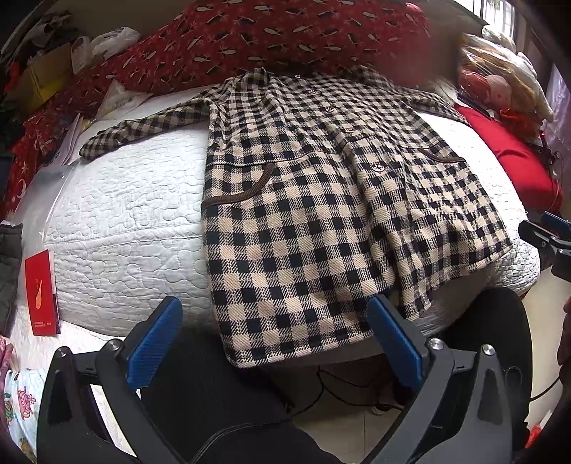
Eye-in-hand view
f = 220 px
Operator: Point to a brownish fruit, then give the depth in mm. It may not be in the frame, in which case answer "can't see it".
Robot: can't see it
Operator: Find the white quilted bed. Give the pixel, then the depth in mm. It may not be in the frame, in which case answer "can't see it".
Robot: (125, 214), 255 mm
